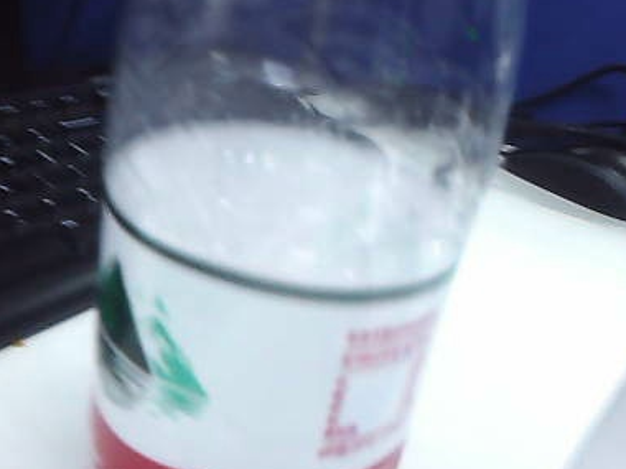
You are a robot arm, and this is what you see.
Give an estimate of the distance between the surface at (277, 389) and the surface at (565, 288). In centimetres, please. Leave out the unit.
30.6
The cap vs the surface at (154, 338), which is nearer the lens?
Not in view.
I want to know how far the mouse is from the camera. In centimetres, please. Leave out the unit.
48.7
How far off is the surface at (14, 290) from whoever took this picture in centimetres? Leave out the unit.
28.6
